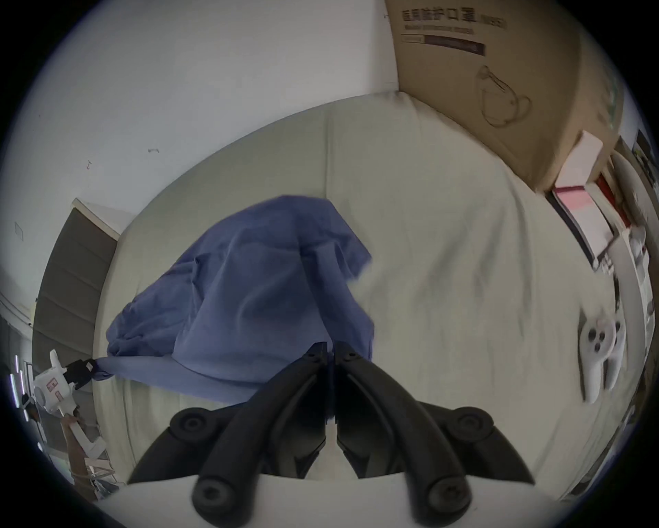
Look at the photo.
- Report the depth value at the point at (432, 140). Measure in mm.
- 294 millimeters.
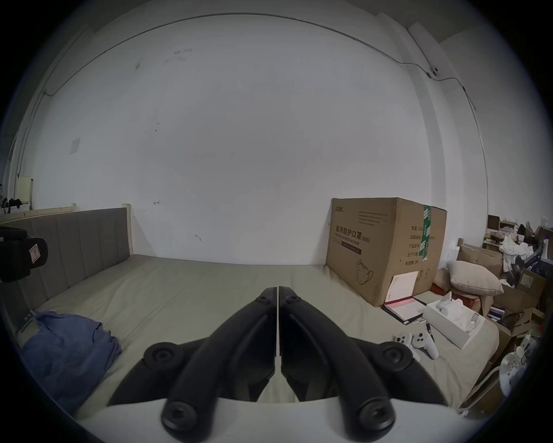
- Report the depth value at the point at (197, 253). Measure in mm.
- 1040 millimeters.
